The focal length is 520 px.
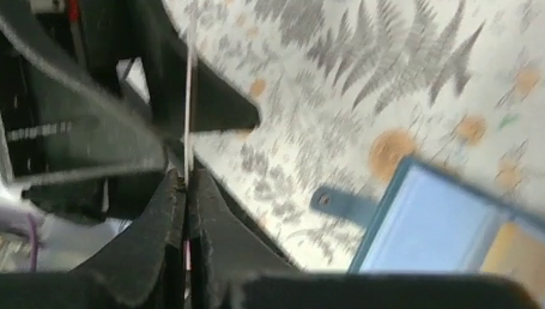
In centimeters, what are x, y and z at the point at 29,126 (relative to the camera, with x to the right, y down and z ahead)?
(-11.5, -1.3, 23.1)

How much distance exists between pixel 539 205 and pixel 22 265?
0.84 meters

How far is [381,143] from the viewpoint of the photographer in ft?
1.30

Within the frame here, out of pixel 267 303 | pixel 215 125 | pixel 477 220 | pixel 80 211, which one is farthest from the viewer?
pixel 80 211

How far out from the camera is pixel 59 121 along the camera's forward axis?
227 mm

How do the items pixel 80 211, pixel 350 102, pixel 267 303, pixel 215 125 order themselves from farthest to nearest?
pixel 80 211, pixel 350 102, pixel 215 125, pixel 267 303

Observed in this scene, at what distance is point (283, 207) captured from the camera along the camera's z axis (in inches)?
17.88

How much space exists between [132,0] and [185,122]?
8.8 cm

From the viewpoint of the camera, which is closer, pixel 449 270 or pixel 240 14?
pixel 449 270

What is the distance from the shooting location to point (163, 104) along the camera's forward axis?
297 millimetres

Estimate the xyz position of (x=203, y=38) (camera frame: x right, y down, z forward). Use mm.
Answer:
(-84, -138, 608)

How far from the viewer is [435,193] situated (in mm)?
346

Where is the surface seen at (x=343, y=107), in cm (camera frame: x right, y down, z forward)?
(5.5, -3.9, 43.0)

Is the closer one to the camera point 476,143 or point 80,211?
point 476,143

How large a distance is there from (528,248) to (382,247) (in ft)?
0.32

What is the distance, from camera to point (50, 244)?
0.82 metres

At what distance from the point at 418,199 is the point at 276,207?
14.1cm

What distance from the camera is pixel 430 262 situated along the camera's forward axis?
339mm

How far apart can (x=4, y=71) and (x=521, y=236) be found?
10.86 inches

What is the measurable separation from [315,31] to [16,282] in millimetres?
459

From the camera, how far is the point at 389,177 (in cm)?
38.5

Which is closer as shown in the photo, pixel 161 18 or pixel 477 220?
pixel 161 18

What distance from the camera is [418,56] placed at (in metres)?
0.39
